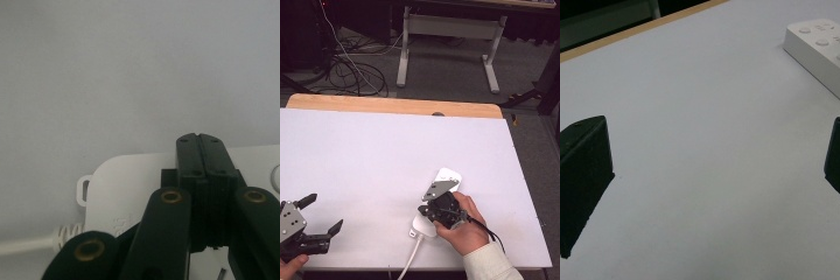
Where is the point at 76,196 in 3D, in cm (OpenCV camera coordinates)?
(-3.4, 3.1, 14.4)

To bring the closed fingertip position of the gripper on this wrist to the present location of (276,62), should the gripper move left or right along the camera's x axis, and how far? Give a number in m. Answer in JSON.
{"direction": "right", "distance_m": 0.073}

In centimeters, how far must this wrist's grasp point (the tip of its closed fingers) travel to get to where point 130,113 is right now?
6.0

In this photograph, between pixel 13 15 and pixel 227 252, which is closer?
pixel 227 252

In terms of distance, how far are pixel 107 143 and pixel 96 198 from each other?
4.8 cm

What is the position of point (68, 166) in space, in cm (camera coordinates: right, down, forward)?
(-4.0, 1.5, 15.0)

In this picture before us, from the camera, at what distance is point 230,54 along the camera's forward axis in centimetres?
16.9

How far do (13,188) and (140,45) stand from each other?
0.119m

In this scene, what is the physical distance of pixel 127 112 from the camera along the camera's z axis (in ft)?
0.522

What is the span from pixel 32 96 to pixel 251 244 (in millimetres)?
153

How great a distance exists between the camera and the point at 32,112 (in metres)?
0.163

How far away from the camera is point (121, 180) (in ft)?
0.370

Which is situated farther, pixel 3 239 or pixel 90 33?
pixel 90 33

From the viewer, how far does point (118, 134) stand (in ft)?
0.507

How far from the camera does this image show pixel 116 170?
0.114 meters

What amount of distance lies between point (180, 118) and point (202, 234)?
9.1cm

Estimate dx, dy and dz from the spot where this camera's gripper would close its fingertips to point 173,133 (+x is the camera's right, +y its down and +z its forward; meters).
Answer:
(-0.001, -0.010, 0.042)

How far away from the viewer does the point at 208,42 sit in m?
0.174

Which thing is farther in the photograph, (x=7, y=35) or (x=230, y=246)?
(x=7, y=35)

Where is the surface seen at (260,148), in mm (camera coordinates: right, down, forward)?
(56, 4, 113)

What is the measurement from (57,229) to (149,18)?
5.95 inches

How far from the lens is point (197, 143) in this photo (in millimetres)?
95

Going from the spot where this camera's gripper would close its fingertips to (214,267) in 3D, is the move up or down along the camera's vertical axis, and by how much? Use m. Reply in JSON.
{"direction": "down", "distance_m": 0.042}

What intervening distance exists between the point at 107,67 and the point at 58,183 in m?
0.080

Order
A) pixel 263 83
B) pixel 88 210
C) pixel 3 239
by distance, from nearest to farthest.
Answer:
pixel 88 210
pixel 3 239
pixel 263 83

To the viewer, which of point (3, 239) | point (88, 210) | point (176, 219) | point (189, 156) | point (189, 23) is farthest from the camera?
point (189, 23)

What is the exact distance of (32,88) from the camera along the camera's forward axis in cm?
16.9
